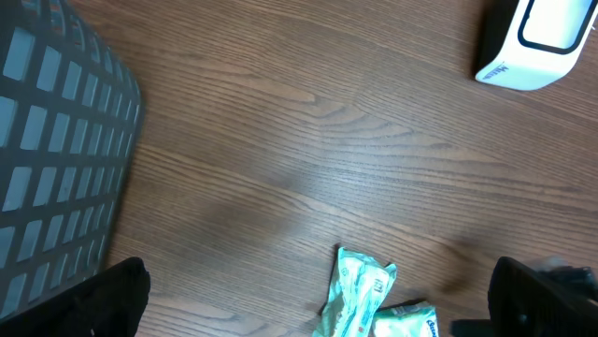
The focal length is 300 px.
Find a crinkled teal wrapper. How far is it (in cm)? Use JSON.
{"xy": [362, 281], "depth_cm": 35.1}
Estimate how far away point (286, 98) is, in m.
0.376
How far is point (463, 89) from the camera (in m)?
0.394
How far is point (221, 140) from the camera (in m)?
0.369
